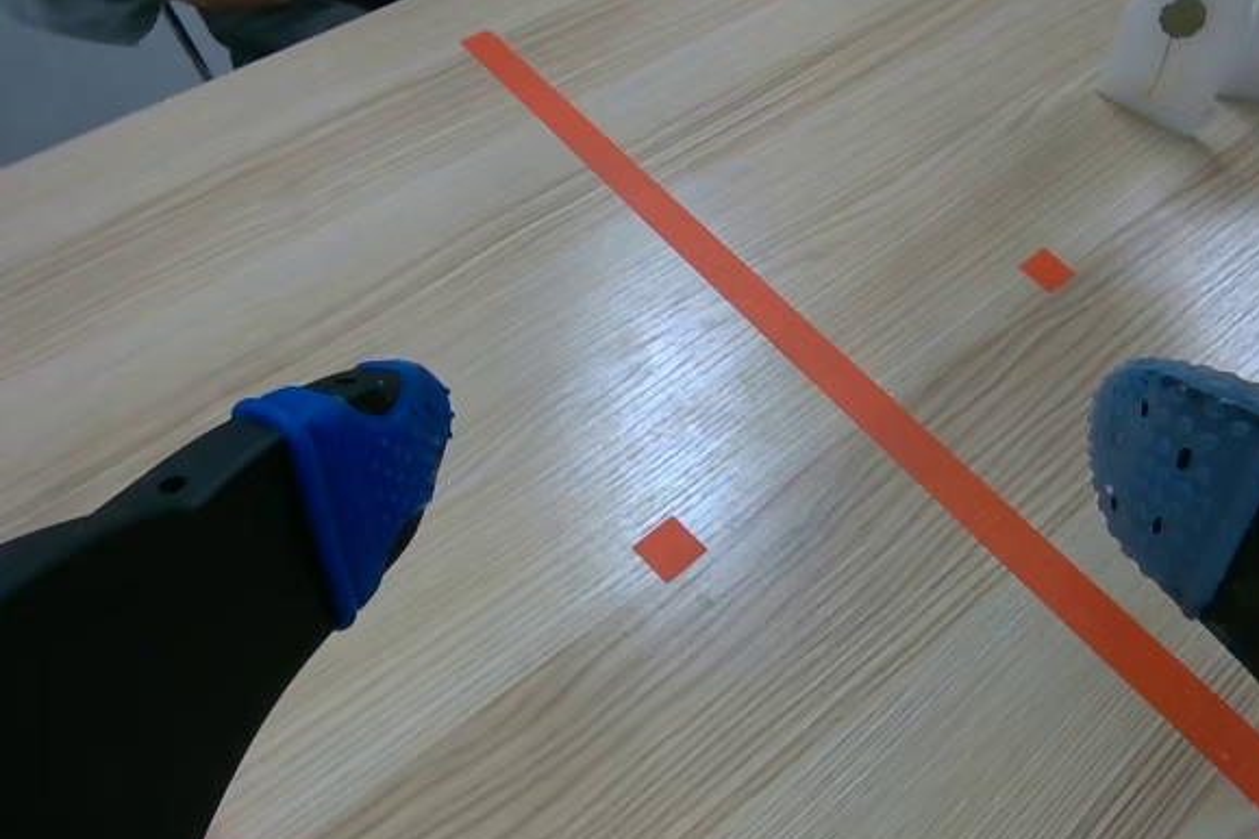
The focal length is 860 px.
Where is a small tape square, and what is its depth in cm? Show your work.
Pixel: (670, 551)
Opposite edges: (651, 568), (688, 531)
Size in pixels = sqrt((688 - 651)^2 + (568 - 531)^2) = 52 px
Physical size: about 1.9 cm
Depth = focal length * physical size / size in pixels = 860 * 1.9 / 52 = 31.4 cm
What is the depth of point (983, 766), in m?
0.273
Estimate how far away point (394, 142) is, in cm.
45.1
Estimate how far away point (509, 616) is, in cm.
30.6
